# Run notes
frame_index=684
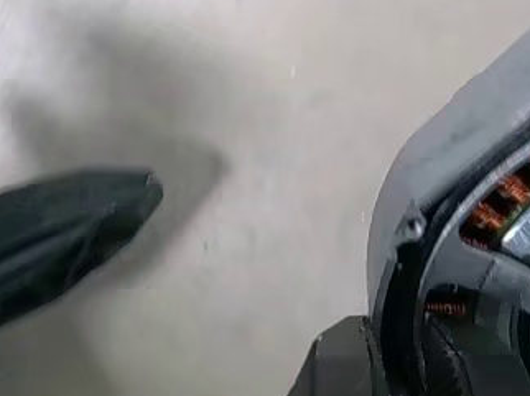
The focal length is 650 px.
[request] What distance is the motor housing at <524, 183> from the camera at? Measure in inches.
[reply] 3.4 inches
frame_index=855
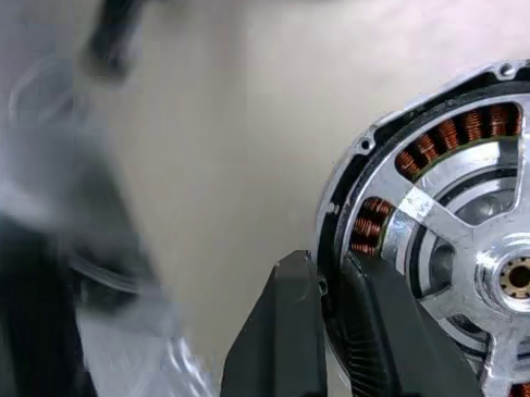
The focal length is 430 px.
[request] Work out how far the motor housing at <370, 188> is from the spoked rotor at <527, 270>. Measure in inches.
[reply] 1.4 inches
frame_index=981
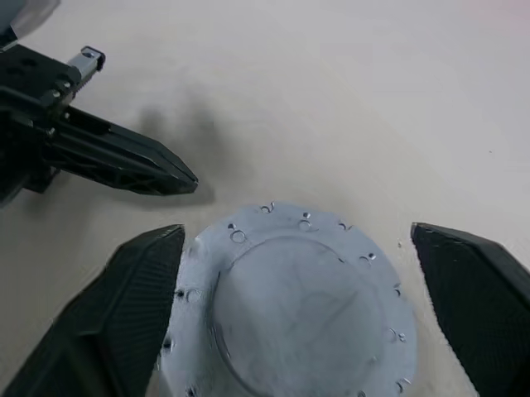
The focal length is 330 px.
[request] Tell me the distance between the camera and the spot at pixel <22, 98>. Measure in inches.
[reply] 5.2 inches
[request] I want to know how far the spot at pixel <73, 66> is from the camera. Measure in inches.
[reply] 6.1 inches
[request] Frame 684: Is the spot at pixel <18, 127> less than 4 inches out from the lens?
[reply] no
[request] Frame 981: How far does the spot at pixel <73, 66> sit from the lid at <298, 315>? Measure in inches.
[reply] 6.0 inches
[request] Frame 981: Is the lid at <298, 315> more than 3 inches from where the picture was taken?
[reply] yes
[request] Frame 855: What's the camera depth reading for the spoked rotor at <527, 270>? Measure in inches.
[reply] 3.4 inches
